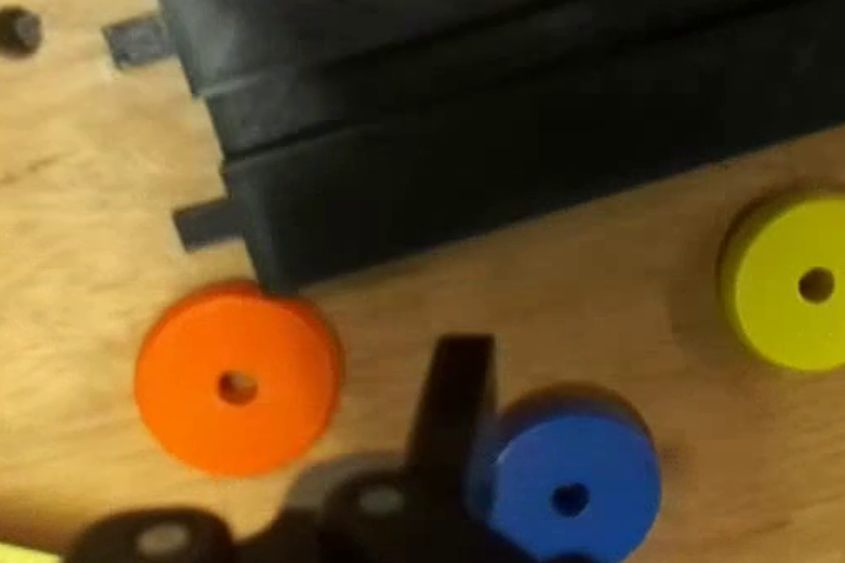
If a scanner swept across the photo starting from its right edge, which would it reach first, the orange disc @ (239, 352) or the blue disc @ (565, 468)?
The blue disc.
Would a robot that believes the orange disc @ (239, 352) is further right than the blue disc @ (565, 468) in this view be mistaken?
Yes.
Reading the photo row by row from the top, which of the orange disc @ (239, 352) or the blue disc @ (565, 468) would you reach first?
The orange disc.
